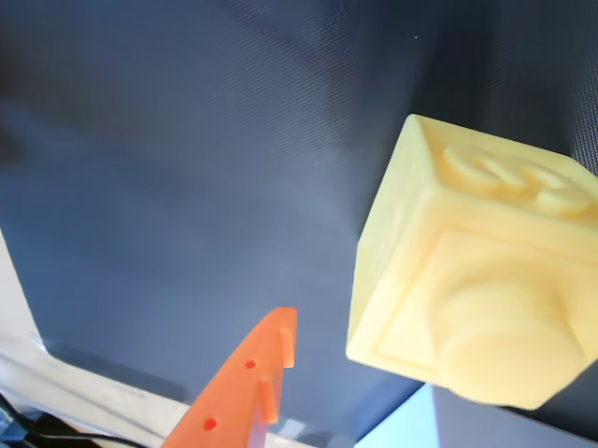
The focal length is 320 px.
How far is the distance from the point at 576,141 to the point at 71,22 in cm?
19.3

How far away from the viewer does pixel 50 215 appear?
19.1 cm

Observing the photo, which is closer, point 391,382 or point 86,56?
point 86,56

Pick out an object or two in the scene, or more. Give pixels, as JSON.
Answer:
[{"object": "yellow block", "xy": [467, 280]}]

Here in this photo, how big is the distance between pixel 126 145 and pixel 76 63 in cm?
3.7

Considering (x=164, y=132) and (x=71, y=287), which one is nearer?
(x=164, y=132)

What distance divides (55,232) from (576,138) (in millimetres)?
264

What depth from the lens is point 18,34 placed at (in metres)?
0.131

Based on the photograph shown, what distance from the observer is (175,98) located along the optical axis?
0.134 metres

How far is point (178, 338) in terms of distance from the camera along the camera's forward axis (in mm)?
241

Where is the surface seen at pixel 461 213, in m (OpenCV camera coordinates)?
(0.039, -0.004, 0.077)

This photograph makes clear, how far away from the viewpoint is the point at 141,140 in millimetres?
149

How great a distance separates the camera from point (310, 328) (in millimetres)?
204

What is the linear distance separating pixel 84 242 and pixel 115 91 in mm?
105

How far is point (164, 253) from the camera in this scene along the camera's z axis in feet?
0.624

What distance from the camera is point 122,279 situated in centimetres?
21.3

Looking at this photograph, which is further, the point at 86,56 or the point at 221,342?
the point at 221,342

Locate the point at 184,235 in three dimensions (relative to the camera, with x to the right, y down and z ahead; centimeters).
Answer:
(-6.2, 0.4, 17.9)
